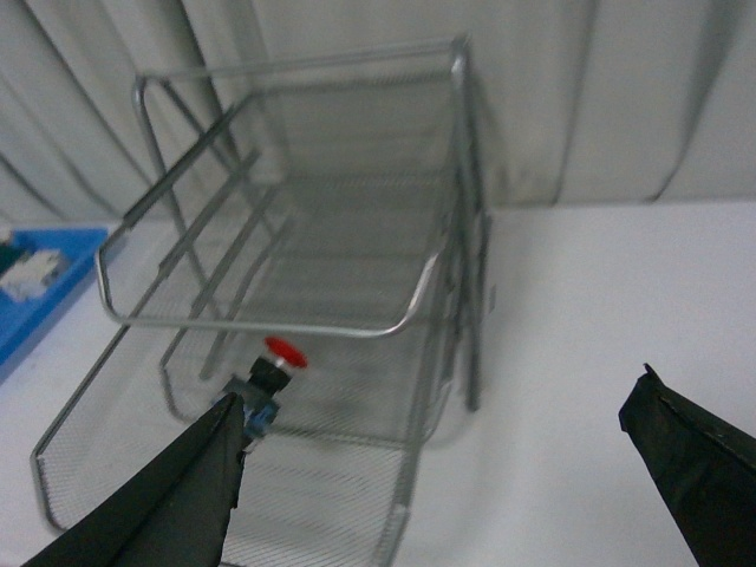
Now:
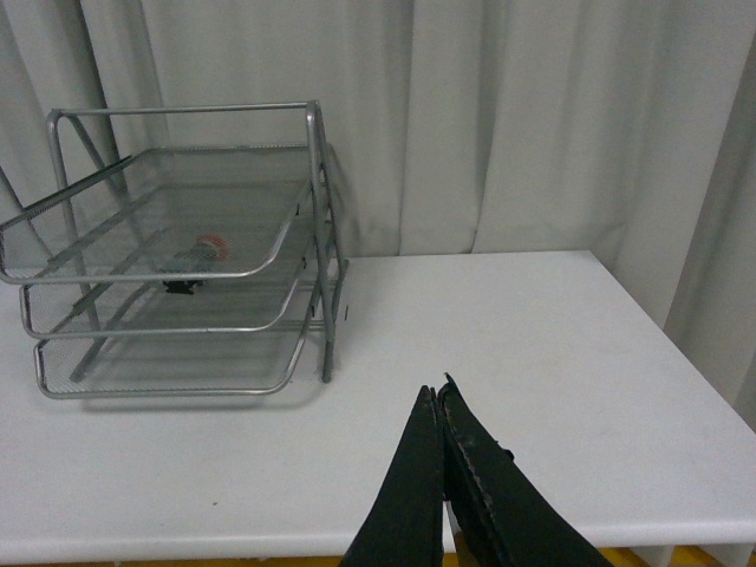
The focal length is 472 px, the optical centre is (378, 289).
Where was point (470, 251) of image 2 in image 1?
[658, 197]
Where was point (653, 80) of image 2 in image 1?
out of view
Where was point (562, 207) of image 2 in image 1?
out of view
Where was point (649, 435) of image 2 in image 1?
out of view
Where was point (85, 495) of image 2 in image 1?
hidden
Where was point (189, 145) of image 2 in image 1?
[297, 85]
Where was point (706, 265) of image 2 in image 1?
out of view
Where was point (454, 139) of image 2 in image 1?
[662, 52]
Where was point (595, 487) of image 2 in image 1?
out of view
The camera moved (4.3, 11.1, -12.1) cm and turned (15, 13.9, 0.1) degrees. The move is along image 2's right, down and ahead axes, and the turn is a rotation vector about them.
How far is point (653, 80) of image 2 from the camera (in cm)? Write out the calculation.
In image 1: out of view, so can't triangulate
Estimated depth ≈ 60.8 cm
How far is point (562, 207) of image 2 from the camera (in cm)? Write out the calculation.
In image 1: out of view, so can't triangulate
Estimated depth ≈ 70.4 cm
